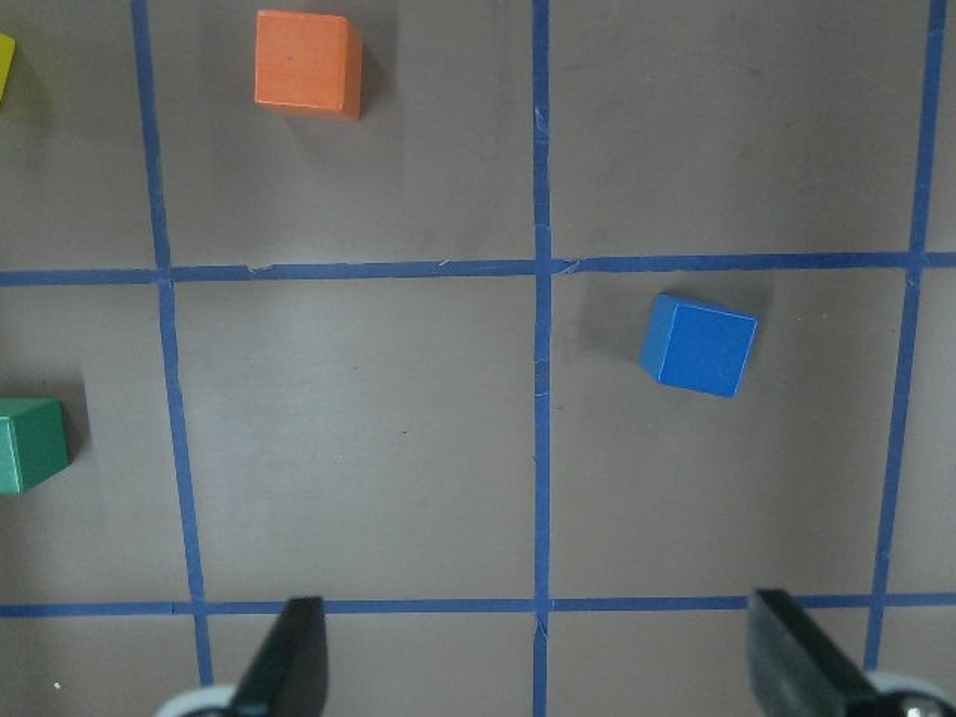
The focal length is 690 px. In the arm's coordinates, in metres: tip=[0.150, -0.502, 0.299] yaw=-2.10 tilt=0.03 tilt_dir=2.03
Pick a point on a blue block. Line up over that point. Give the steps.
Blue block: pixel (698, 344)
Spot straight below the gripper: (507, 384)
Error right in the image ~ 0.110 m
Error up in the image ~ 0.030 m
Image right, in the arm's axes = (cos(yaw), sin(yaw)) = (cos(-2.10), sin(-2.10)) = (-0.505, -0.863)
Image up, in the arm's axes = (-sin(yaw), cos(yaw)) = (0.863, -0.505)
Move = error right * image right + error up * image up = 0.110 * (-0.505, -0.863) + 0.030 * (0.863, -0.505) = (-0.030, -0.110) m
Goal = tip + move = (0.150, -0.502) + (-0.030, -0.110) = (0.120, -0.612) m
Distance to move = sqrt((-0.030)**2 + (-0.110)**2) = 0.114 m
Already lined up (within 0.02 m)? 0.114 >= 0.02, so no
